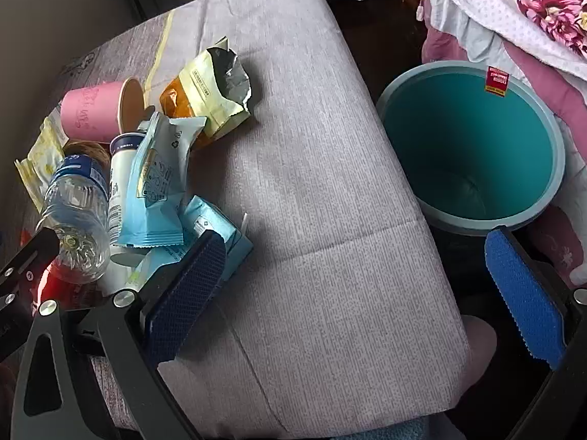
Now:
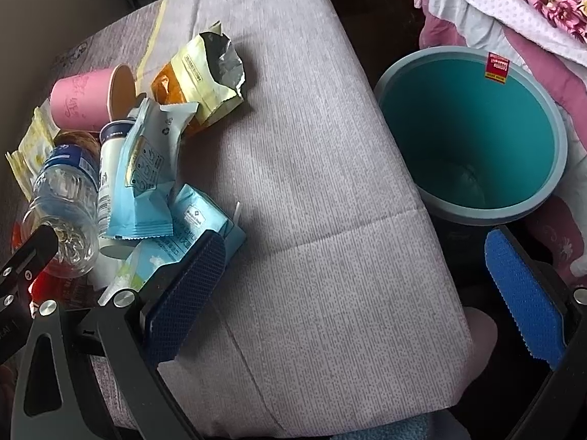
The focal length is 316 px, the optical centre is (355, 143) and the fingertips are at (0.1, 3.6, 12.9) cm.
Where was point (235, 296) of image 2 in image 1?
[241, 302]
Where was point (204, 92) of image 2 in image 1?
[212, 106]
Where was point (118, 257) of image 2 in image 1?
[128, 265]
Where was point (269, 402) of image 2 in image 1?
[274, 404]
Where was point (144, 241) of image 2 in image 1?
[155, 249]
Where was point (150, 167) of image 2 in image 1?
[160, 179]
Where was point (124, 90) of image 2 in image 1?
[133, 103]
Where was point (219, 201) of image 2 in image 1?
[227, 211]
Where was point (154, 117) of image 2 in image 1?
[164, 131]
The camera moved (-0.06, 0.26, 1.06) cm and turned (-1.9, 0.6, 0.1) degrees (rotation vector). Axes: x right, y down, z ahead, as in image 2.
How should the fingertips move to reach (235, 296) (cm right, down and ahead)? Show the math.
Match in image 1: (241, 302)
Lens distortion: too large to triangulate
Depth ≈ 18.9 cm
Right of the camera ≈ -8.3 cm
Down from the camera ≈ 10.6 cm
From the fingertips = (right, down, depth) - fingertips = (-8.3, 10.6, 18.9) - (0.1, 3.6, 12.9) = (-8.4, 7.0, 6.0) cm
Between the fingers? no
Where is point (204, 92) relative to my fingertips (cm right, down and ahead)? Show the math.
Match in image 1: (212, 106)
Lens distortion: too large to triangulate
Depth ≈ 25.6 cm
Right of the camera ≈ -13.5 cm
Down from the camera ≈ -4.6 cm
From the fingertips = (right, down, depth) - fingertips = (-13.5, -4.6, 25.6) - (0.1, 3.6, 12.9) = (-13.6, -8.2, 12.7) cm
Between the fingers? no
